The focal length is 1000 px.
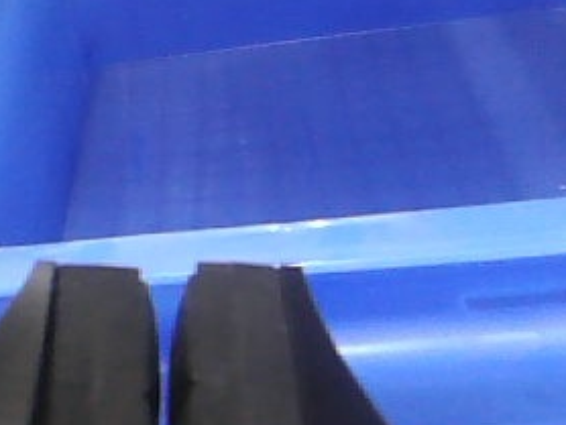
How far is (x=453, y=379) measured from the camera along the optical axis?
0.200 metres

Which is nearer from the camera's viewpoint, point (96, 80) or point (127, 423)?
point (127, 423)

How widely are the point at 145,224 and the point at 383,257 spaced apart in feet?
0.992

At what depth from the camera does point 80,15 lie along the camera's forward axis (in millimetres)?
587

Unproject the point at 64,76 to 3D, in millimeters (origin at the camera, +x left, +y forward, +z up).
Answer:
(115, 518, 72)

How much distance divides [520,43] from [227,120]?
0.173m

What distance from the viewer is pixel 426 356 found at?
198mm

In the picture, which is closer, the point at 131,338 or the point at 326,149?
the point at 131,338

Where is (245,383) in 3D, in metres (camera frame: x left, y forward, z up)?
(0.004, 0.101, -0.017)

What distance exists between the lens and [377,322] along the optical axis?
200 millimetres

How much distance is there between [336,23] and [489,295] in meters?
0.440

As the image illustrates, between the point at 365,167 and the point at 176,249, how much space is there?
0.311 meters

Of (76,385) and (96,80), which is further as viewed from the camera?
(96,80)

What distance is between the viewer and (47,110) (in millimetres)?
473

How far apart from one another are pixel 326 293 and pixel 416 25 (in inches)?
17.59

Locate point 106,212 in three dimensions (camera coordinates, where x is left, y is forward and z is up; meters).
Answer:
(0.086, 0.490, -0.001)

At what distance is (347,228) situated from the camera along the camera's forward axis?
7.71 inches

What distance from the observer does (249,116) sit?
1.812ft

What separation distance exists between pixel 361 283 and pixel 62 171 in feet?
1.054

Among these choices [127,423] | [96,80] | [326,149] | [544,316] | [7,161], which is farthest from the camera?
[96,80]

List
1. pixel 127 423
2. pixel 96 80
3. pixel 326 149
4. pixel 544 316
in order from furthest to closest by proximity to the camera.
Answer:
pixel 96 80
pixel 326 149
pixel 544 316
pixel 127 423

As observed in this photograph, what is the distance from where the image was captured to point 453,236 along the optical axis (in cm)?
19.3

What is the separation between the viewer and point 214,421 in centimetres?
9.5
